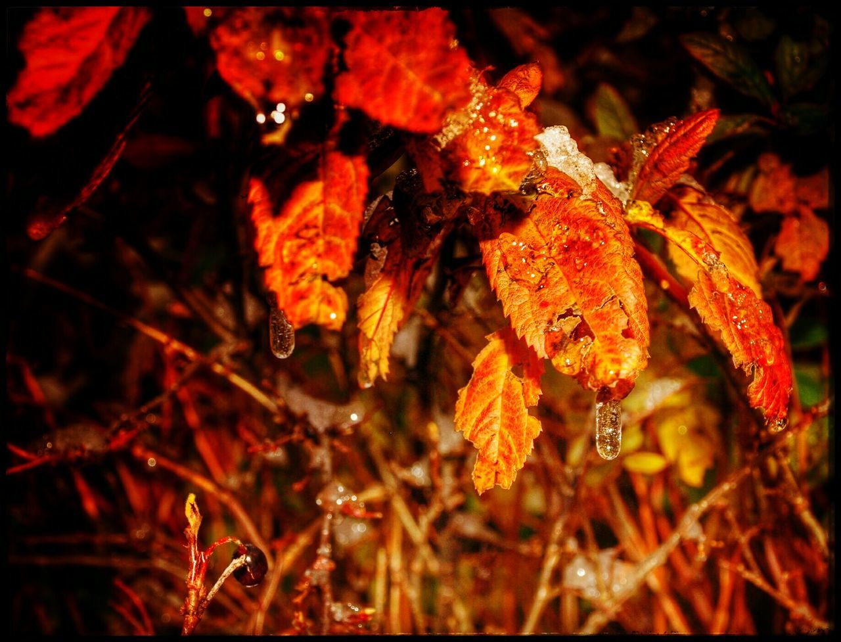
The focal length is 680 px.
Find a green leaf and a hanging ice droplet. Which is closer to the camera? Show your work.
Green leaf: pixel (730, 65), depth ≈ 18.4 cm
Hanging ice droplet: pixel (608, 425), depth ≈ 14.4 cm
Compare the depths: 14.4 < 18.4
Closer: hanging ice droplet
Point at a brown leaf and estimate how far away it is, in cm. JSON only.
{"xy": [570, 282], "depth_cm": 12.8}
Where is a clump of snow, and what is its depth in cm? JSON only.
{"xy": [567, 156], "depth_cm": 14.3}
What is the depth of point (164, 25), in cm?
14.1
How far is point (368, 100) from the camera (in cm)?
12.0
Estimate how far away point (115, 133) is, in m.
0.140
